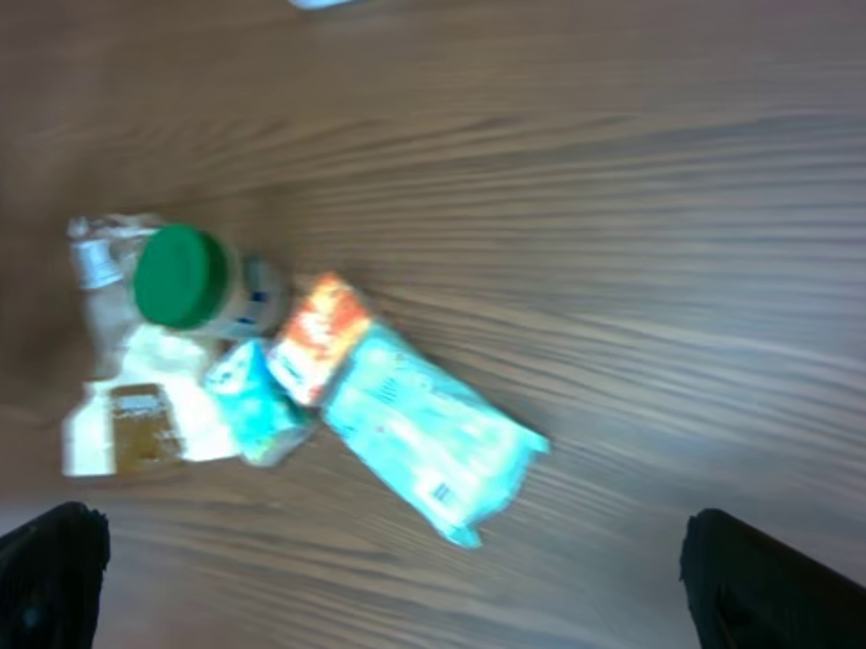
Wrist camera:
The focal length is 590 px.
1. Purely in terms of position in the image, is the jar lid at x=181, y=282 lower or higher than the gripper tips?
In the image, the jar lid at x=181, y=282 appears higher than the gripper tips.
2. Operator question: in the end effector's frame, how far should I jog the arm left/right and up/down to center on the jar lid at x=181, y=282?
It's 0.140 metres to the left and 0.056 metres down in the gripper's frame.
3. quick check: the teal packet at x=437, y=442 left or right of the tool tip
I'm going with right.
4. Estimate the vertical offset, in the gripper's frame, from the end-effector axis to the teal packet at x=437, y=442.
You'd move 0.129 metres down.
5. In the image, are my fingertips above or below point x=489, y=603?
In the image, the fingertips are above point x=489, y=603.
